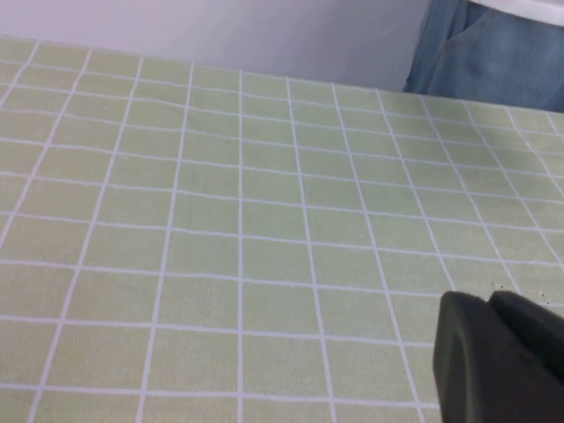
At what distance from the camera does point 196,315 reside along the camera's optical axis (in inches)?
12.29

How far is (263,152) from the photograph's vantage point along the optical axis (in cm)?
44.8

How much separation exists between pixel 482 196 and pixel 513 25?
0.862ft

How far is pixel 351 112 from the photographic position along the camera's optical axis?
0.524m

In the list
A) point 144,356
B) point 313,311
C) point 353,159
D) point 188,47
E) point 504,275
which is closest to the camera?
point 144,356

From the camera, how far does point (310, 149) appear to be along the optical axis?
463mm

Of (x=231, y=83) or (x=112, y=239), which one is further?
(x=231, y=83)

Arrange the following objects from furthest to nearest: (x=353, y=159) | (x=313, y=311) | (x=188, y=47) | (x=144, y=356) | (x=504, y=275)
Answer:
1. (x=188, y=47)
2. (x=353, y=159)
3. (x=504, y=275)
4. (x=313, y=311)
5. (x=144, y=356)

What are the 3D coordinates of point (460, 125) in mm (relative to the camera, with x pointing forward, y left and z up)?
(543, -183, 99)

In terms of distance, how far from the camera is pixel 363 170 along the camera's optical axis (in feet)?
1.488

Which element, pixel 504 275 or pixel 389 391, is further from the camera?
pixel 504 275

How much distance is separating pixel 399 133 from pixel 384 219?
0.136m

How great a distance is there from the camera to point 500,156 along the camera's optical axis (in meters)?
0.512

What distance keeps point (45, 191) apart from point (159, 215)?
0.258ft

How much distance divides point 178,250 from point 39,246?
8.3cm

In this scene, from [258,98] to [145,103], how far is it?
10.7 centimetres

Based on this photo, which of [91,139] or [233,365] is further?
[91,139]

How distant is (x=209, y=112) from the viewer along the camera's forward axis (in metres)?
0.478

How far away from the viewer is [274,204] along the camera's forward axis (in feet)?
1.312

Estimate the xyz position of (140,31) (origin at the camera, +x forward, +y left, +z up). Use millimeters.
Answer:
(748, 192, 267)

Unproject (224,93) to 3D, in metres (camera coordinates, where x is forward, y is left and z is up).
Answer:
(0.506, 0.052, 0.123)

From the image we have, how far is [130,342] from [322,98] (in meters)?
0.332

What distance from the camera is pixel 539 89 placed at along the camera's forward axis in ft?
2.090
